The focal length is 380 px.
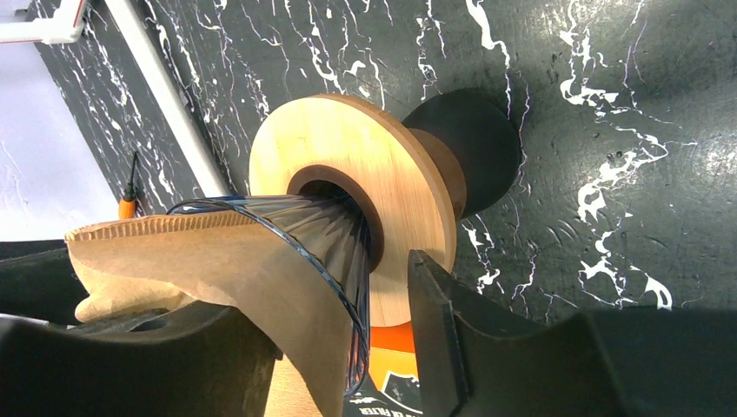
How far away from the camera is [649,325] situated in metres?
0.033

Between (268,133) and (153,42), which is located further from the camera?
(153,42)

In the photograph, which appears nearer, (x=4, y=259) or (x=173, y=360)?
(x=173, y=360)

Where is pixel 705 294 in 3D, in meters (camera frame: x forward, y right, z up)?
(0.229, 0.207, -0.051)

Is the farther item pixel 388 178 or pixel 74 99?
pixel 74 99

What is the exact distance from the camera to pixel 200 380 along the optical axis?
0.212 feet

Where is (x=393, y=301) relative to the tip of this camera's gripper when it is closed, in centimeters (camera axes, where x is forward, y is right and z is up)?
(3.0, 1.9, -2.5)

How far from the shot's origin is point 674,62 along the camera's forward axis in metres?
0.195

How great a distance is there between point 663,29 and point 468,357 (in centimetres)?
22.4

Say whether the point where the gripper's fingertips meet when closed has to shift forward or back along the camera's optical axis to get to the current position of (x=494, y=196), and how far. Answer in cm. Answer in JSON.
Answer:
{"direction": "forward", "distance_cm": 11.3}

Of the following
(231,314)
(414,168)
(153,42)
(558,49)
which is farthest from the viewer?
(153,42)

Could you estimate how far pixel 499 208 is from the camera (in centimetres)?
28.7

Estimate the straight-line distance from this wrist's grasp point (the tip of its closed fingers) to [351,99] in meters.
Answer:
0.064

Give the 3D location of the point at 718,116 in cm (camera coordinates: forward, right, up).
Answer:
(19.4, 18.1, 5.0)

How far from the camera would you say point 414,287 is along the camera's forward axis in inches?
4.76

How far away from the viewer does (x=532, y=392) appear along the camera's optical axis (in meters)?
0.046

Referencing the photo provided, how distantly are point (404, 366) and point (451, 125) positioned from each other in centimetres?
22.1

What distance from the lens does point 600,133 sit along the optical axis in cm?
22.8

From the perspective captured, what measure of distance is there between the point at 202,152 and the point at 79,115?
1.412 feet

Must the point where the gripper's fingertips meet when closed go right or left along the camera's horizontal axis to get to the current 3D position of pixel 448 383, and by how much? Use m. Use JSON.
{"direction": "right", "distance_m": 0.024}

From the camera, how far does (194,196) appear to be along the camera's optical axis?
1.909ft

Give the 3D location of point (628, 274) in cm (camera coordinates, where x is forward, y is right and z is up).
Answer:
(25.0, 17.4, -4.2)

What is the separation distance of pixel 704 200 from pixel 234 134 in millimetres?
431

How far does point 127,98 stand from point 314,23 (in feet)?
1.347

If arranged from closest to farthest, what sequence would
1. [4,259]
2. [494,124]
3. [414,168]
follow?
1. [414,168]
2. [4,259]
3. [494,124]

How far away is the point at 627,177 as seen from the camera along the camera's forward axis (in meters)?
0.229

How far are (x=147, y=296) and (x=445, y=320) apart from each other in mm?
84
